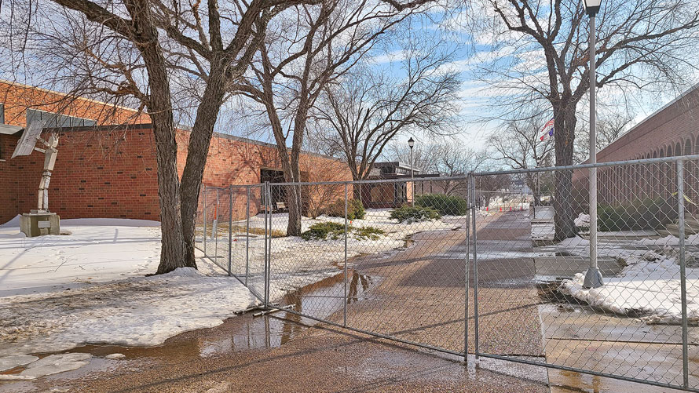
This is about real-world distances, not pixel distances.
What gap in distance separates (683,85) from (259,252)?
44.1ft

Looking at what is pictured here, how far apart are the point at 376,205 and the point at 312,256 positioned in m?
28.0

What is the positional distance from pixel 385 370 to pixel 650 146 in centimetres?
2421

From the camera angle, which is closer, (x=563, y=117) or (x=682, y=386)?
(x=682, y=386)

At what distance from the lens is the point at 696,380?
4209 mm

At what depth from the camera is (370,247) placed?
15724 mm

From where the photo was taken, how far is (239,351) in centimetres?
524

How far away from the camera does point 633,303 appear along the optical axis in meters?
6.89

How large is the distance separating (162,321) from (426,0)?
298 inches

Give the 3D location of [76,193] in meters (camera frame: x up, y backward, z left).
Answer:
(0.12, -18.65, 10.46)

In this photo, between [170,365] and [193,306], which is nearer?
[170,365]

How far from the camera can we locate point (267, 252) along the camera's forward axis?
728cm

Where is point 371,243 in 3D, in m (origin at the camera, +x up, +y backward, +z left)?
(-1.60, -16.59, -0.75)

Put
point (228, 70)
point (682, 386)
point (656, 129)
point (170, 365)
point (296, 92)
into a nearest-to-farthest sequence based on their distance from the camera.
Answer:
point (682, 386)
point (170, 365)
point (228, 70)
point (296, 92)
point (656, 129)

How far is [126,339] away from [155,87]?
16.6 ft

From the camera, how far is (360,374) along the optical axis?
4521mm

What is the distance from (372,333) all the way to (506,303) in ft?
9.35

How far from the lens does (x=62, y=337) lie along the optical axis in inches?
224

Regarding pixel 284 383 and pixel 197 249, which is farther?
pixel 197 249

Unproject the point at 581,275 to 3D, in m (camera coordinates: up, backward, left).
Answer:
(-1.46, -9.07, -4.27)

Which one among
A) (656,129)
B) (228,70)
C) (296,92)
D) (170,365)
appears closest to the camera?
(170,365)

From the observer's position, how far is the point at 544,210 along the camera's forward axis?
1879 cm

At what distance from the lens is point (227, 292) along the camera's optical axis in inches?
319
